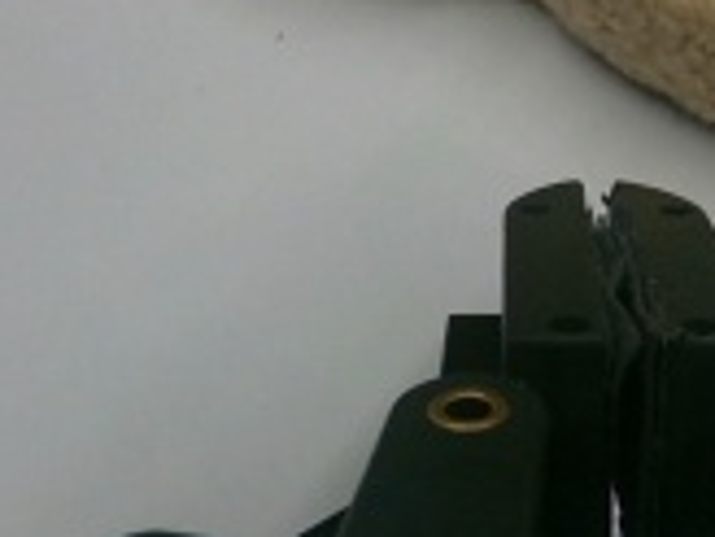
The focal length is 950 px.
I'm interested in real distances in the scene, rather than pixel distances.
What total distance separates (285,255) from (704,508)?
9.3 centimetres

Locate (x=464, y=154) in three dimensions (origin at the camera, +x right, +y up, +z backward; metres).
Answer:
(0.019, 0.020, -0.164)

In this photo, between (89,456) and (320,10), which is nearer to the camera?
(89,456)

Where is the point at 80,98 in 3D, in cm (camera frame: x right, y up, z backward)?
(-4.9, 3.1, -18.5)

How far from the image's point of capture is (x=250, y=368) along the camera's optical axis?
14.6 cm

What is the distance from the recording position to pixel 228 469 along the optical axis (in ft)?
0.449

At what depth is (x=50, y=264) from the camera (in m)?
0.163

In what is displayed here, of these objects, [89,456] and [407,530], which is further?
[89,456]

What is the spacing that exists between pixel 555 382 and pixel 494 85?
0.105 m

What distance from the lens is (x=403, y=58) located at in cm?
17.9

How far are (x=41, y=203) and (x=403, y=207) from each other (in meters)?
0.061

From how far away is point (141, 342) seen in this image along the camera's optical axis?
0.152m

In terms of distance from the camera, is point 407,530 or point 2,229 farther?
point 2,229

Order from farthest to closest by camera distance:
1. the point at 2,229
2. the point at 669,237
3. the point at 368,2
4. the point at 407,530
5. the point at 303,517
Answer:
the point at 368,2, the point at 2,229, the point at 303,517, the point at 669,237, the point at 407,530

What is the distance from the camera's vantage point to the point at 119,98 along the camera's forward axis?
0.184 m

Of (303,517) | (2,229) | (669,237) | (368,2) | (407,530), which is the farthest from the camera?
(368,2)

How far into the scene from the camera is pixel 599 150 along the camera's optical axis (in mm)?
160

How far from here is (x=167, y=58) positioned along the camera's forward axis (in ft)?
0.616

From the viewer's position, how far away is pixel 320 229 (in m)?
0.159

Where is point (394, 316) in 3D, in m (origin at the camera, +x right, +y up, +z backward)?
(0.006, -0.007, -0.147)

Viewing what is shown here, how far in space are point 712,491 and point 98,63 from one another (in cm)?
14.9

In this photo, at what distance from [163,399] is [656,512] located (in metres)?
0.086

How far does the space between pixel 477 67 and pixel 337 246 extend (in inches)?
1.81
